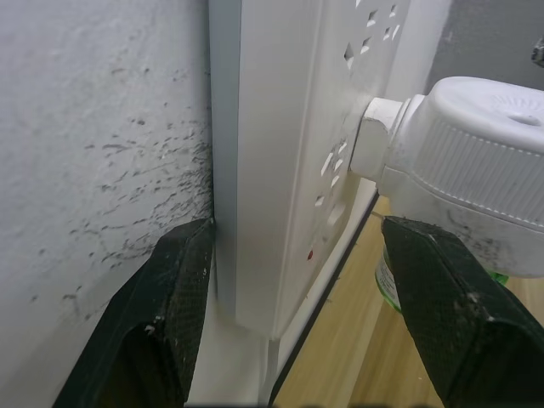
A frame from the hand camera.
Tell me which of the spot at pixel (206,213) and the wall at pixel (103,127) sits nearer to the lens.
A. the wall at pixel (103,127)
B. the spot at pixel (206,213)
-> A.
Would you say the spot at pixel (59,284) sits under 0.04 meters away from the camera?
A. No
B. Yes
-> A.
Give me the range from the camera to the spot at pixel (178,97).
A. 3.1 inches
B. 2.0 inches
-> A.
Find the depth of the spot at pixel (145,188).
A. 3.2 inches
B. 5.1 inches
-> A.
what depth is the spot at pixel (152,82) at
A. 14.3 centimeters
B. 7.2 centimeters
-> B.
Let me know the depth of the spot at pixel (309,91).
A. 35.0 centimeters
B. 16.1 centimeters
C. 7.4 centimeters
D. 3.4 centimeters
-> C.
